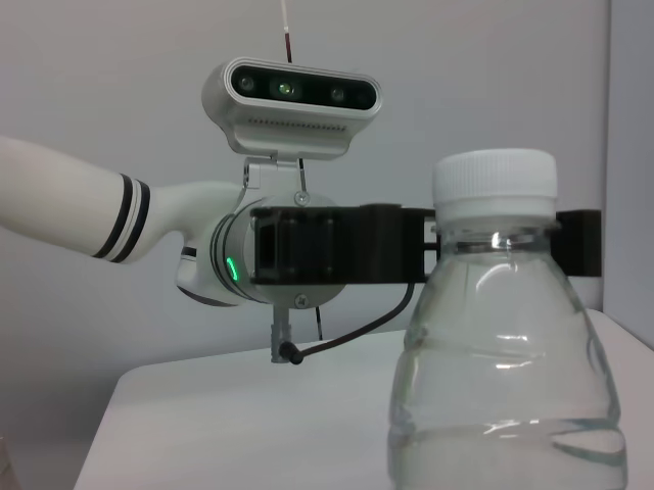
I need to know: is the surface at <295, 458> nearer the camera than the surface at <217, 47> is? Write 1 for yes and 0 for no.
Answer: 1
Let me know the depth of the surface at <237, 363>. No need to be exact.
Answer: Around 0.73 metres.
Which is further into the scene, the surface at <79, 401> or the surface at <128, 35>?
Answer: The surface at <79, 401>.
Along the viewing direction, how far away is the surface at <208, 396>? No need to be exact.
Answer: Around 0.66 metres.
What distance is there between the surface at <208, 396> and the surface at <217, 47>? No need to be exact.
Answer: Around 0.37 metres.
